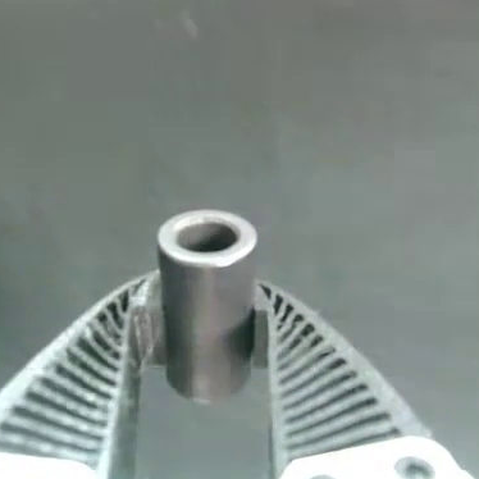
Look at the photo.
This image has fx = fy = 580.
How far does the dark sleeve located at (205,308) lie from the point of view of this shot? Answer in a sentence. Its depth is about 11.3 centimeters.
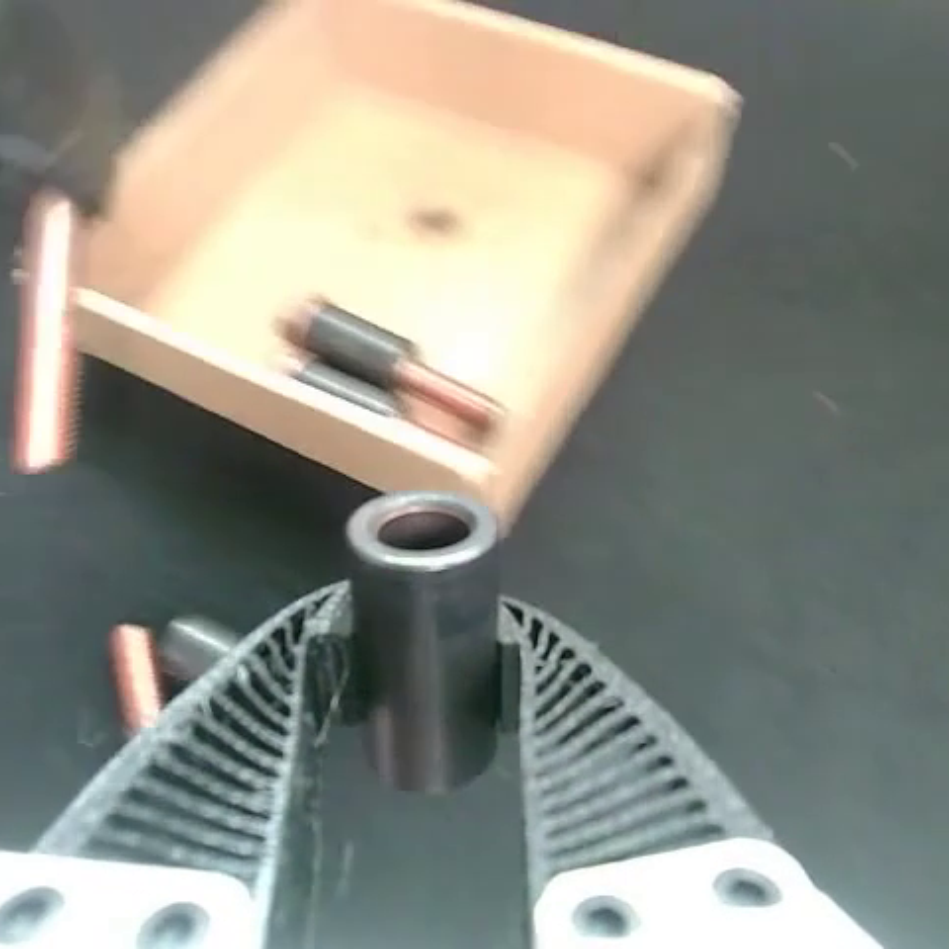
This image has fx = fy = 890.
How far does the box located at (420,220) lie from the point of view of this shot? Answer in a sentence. Its depth is about 30.8 centimeters.
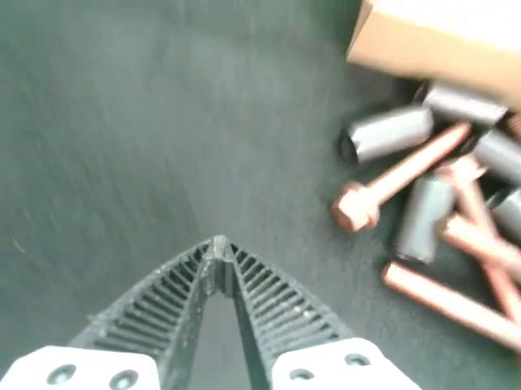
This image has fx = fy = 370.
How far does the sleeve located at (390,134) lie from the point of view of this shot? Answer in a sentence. Its depth is about 15.6 centimeters.
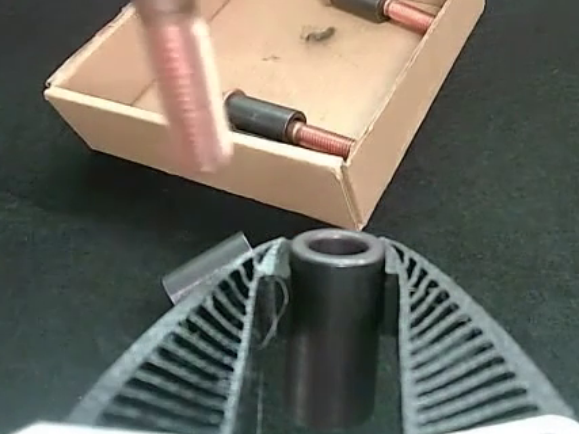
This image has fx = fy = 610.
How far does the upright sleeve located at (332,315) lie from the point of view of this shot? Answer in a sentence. Its depth is about 11.9 centimeters.
